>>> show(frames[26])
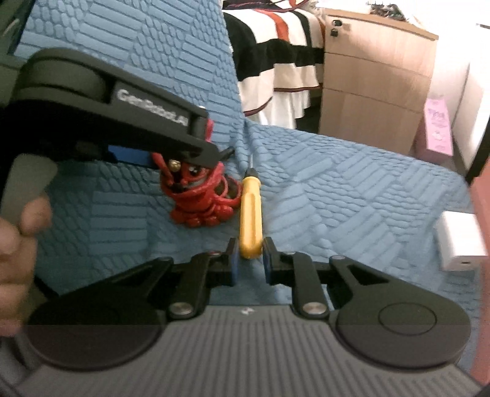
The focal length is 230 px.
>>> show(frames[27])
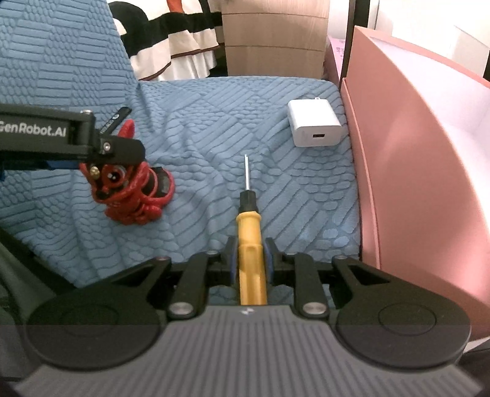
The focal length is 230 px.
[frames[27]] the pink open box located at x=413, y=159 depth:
4.1 inches
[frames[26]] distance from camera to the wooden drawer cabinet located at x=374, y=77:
25.2 inches
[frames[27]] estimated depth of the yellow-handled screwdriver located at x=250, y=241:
5.2 inches
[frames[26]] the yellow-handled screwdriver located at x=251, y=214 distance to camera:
6.3 inches
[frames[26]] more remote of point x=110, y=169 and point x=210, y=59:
point x=210, y=59
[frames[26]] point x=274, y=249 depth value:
4.3 inches
